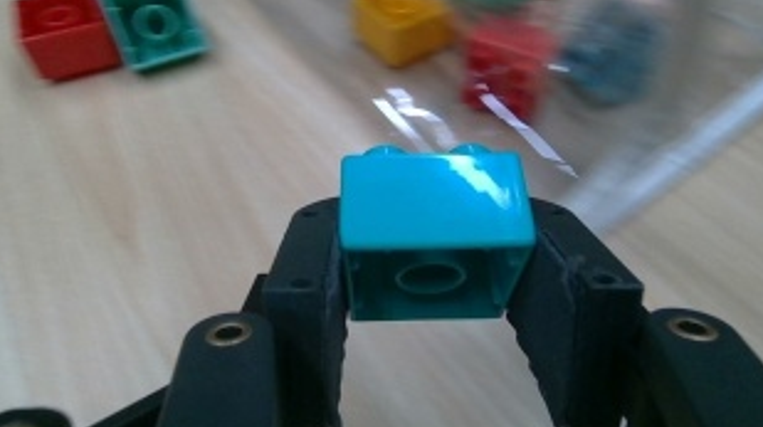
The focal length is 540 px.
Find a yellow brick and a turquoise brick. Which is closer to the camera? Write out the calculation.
Yellow brick: pixel (398, 20), depth ≈ 22.4 cm
Turquoise brick: pixel (435, 230), depth ≈ 7.7 cm
Comparison: 7.7 < 22.4
Closer to the camera: turquoise brick
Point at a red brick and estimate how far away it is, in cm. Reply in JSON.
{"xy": [504, 60], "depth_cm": 19.5}
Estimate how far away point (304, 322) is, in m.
0.07
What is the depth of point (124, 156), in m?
0.20
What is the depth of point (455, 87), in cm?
22.7
